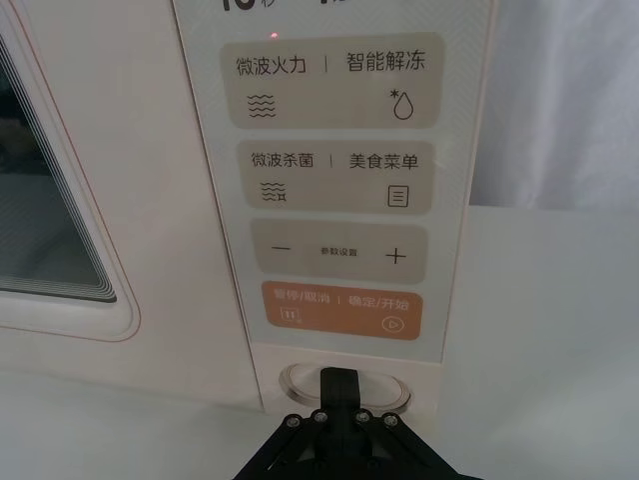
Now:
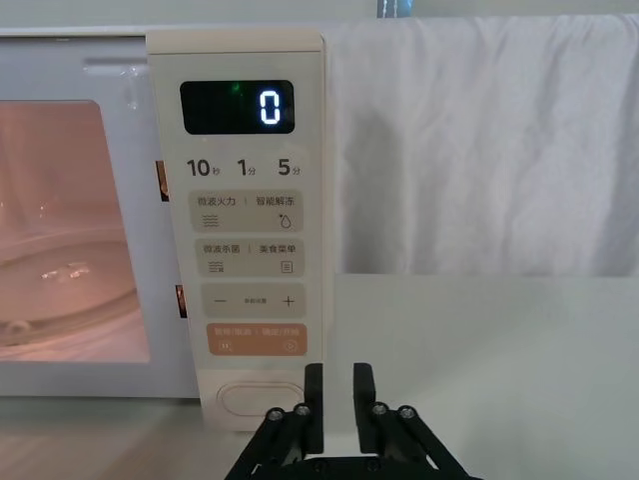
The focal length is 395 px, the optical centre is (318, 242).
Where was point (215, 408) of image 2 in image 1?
[277, 391]
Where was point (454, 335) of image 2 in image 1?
[619, 302]
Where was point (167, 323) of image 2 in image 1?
[205, 275]
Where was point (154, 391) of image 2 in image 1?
hidden
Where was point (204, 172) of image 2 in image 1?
[245, 2]
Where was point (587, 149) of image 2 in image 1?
out of view
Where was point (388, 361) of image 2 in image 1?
[519, 333]
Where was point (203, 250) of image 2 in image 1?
[250, 162]
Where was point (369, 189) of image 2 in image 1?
[492, 94]
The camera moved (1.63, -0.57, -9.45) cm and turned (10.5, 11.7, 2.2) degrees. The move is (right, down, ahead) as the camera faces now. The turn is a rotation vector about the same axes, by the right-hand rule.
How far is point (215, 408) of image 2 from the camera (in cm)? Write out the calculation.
In image 1: (277, 391)
Lens distortion: small
With the camera's turn undone = (277, 391) rotated by (-10.5, -11.7, -2.2) degrees = (192, 494)
Parallax in y = 494 − 408 = 86 px
Pixels from centre = 494 − 242 = 252 px
Depth = (focal length × move down − pixels from centre × move ahead) / parallax = (395 × (-0.57) − 252 × (-9.45)) / 86 = (-225.15 − (-2381.4)) / 86 = 2156.25 / 86 = 25.1 cm
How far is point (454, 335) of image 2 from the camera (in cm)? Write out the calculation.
In image 1: (619, 302)
Lens distortion: small
With the camera's turn undone = (619, 302) rotated by (-10.5, -11.7, -2.2) degrees = (519, 358)
Parallax in x = 519 − 454 = 65 px
Pixels from centre = 519 − 318 = 201 px
Depth = (focal length × move right − pixels from centre × move ahead) / parallax = (395 × 1.63 − 201 × (-9.45)) / 65 = (643.85 − (-1899.45)) / 65 = 2543.3 / 65 = 39.1 cm
